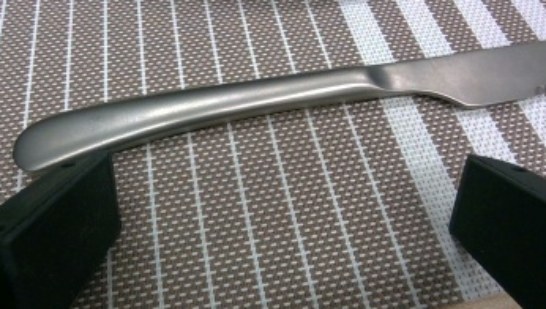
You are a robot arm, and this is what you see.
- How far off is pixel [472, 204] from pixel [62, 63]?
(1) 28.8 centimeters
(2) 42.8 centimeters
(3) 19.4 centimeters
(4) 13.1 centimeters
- 4
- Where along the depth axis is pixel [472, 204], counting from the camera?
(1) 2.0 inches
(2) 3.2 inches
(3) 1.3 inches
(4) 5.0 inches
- 2
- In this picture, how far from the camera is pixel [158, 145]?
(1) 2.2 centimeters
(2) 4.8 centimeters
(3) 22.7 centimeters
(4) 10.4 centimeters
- 4
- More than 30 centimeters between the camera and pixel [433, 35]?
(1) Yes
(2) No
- 2
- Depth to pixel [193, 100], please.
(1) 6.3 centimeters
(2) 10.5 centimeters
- 2
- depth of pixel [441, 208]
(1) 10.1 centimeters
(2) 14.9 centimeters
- 1
